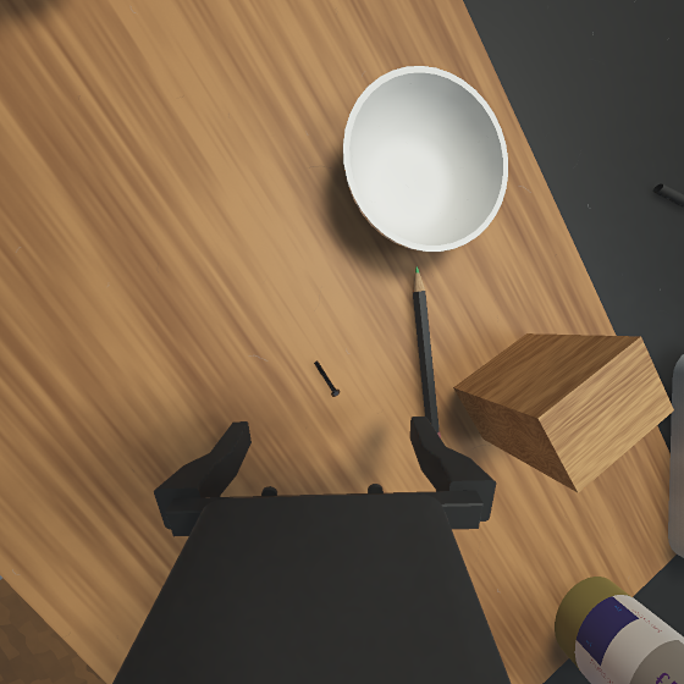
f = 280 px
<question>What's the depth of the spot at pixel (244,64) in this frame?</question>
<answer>0.148 m.</answer>
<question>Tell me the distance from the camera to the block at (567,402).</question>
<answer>0.122 m.</answer>
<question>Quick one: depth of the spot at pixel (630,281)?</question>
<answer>0.204 m.</answer>
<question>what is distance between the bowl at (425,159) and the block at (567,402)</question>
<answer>0.148 m.</answer>
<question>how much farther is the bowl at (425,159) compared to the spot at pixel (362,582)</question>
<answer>0.102 m.</answer>
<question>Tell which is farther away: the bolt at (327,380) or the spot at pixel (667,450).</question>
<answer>The spot at pixel (667,450).</answer>
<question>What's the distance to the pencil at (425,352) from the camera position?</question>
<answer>0.167 m.</answer>
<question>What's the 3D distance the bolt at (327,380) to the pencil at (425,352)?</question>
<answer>0.060 m.</answer>
